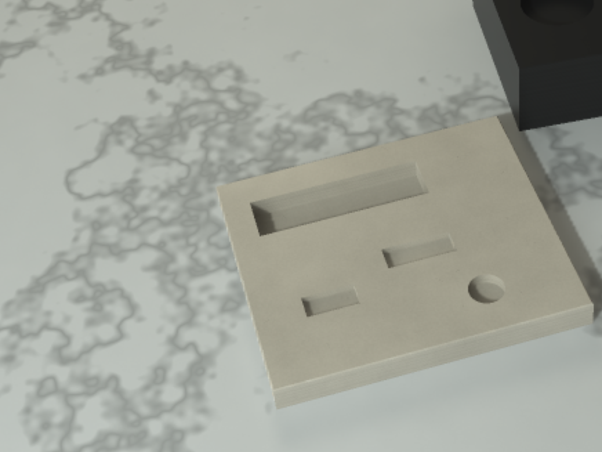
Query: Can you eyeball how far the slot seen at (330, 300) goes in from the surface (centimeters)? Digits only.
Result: 0.3
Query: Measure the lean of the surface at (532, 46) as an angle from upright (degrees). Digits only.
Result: 90
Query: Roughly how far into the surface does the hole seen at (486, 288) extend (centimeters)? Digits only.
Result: 0.5
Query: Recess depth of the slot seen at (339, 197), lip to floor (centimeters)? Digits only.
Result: 0.9
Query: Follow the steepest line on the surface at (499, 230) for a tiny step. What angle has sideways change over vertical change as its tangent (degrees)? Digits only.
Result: 90
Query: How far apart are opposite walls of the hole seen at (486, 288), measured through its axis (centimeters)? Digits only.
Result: 1.4
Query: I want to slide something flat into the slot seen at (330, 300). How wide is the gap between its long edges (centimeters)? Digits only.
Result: 1.0
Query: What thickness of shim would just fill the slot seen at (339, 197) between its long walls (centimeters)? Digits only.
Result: 1.9
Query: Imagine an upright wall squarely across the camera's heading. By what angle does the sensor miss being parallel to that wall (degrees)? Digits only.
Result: 48
